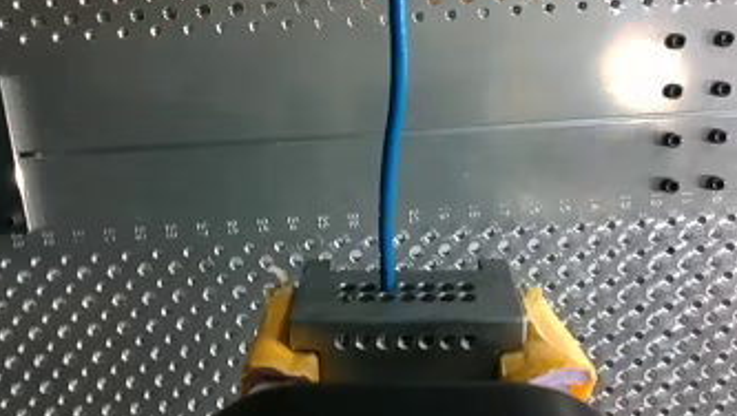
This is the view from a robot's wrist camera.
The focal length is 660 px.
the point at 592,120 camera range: 42.3 centimetres
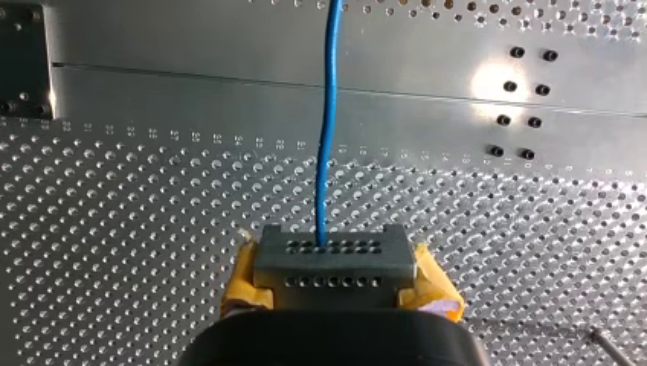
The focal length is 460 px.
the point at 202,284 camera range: 48.4 centimetres
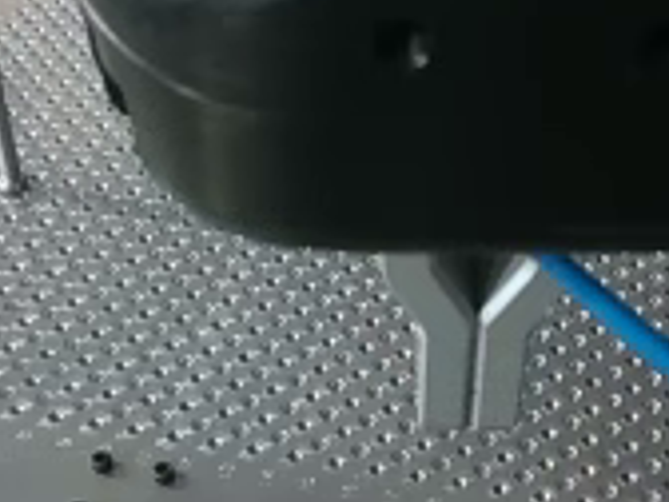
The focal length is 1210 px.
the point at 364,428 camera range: 59.3 centimetres
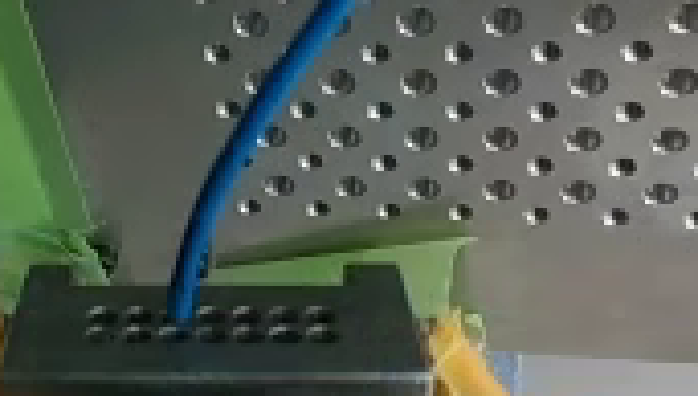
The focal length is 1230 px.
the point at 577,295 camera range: 37.8 centimetres
